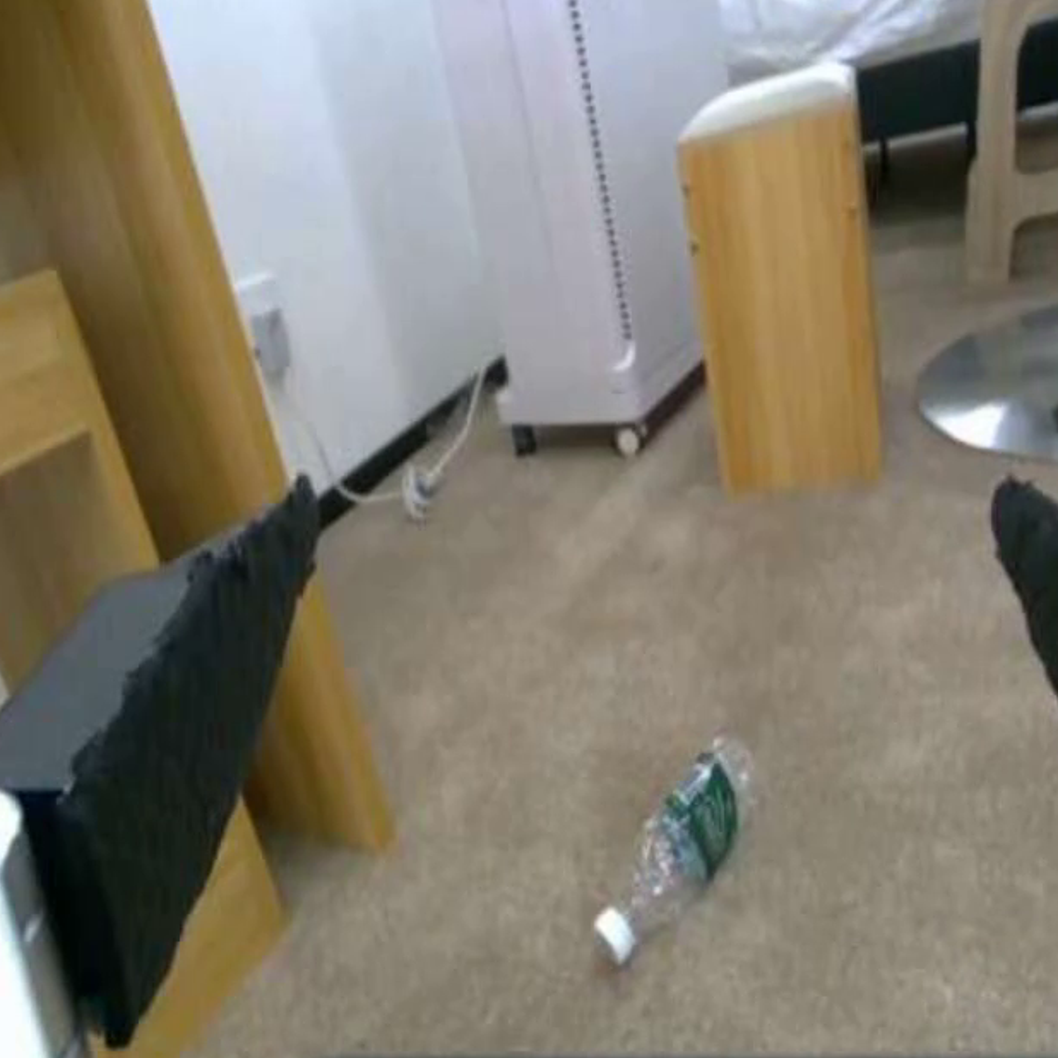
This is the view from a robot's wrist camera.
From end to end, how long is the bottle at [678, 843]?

8.8 inches.

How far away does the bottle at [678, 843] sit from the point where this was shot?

26.8 inches.

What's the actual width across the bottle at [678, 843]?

2.6 inches.

